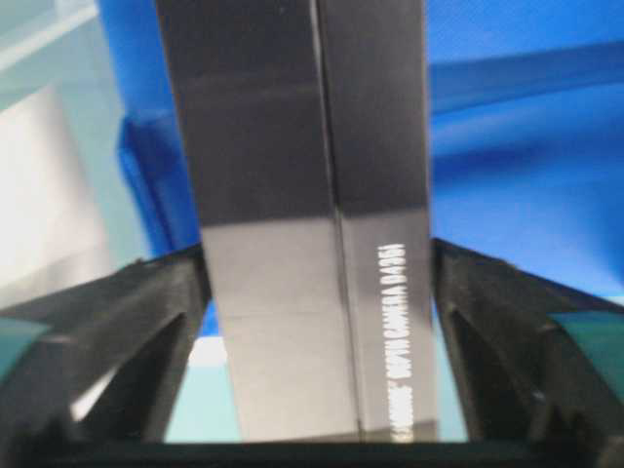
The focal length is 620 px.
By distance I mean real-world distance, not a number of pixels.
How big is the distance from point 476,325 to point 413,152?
38 mm

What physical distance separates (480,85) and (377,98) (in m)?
0.100

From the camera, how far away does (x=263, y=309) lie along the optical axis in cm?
14.6

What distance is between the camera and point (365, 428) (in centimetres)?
16.3

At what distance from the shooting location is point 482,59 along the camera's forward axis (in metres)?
0.205

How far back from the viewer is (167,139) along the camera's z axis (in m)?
0.204

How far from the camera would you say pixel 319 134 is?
0.417 ft

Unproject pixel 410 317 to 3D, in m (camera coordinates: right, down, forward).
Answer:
(0.026, 0.021, 0.148)

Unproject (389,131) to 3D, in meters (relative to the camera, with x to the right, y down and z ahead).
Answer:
(0.018, -0.020, 0.127)

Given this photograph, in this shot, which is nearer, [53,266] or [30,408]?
[30,408]

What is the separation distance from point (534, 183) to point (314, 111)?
0.440 feet

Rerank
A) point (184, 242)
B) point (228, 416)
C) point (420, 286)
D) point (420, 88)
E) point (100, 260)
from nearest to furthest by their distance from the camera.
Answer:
point (420, 88) → point (420, 286) → point (100, 260) → point (184, 242) → point (228, 416)

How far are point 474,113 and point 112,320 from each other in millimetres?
153

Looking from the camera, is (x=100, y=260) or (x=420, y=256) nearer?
(x=420, y=256)

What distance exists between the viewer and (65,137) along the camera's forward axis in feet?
0.527

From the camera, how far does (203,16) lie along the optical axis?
0.383 ft

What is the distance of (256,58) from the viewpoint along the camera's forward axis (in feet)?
0.395

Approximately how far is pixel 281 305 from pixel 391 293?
0.085 ft

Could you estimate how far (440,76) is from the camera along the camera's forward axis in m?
0.208

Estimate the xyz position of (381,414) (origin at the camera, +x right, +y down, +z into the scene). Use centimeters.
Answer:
(2.1, 4.8, 16.1)

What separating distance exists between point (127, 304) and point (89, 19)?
4.46 inches

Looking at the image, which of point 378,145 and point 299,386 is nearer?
point 378,145

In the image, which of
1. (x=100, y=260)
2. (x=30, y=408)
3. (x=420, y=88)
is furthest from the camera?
(x=100, y=260)
